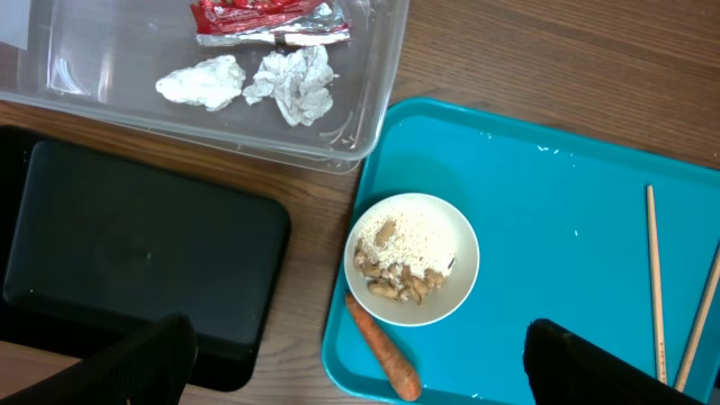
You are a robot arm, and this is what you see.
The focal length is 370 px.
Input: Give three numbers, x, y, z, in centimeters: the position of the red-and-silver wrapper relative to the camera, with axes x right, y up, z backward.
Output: [-5.3, 15.2, -30.7]
